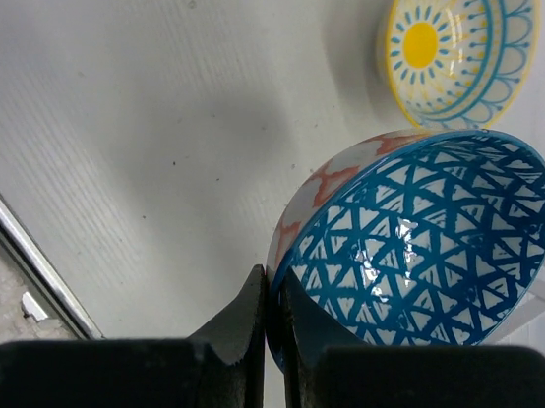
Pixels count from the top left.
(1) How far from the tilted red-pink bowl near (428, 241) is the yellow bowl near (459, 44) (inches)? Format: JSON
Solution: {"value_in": 7.0}
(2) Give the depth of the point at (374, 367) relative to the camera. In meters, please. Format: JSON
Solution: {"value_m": 0.032}
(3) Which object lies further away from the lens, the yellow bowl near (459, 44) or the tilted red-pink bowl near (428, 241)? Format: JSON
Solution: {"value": "yellow bowl"}
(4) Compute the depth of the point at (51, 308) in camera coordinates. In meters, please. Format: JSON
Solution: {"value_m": 0.248}
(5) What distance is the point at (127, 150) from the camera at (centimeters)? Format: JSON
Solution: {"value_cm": 24.0}
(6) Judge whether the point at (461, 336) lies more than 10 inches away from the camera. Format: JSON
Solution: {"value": false}
